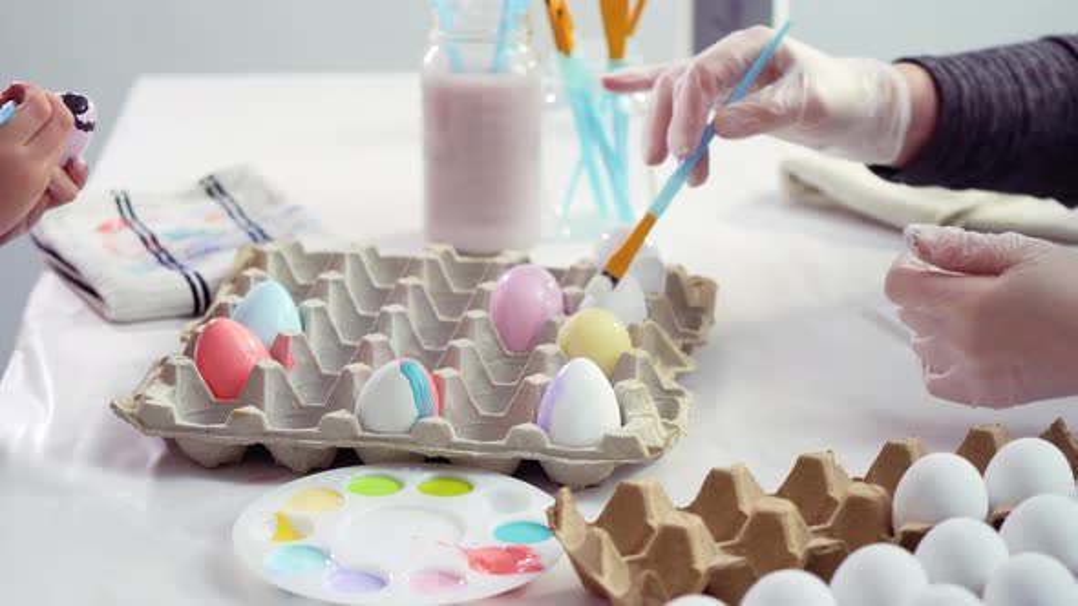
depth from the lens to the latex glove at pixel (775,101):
124 centimeters.
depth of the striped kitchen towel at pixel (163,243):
129 centimeters.
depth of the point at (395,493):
99 centimeters.
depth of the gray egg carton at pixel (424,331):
115 centimeters.
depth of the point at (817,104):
127 centimeters.
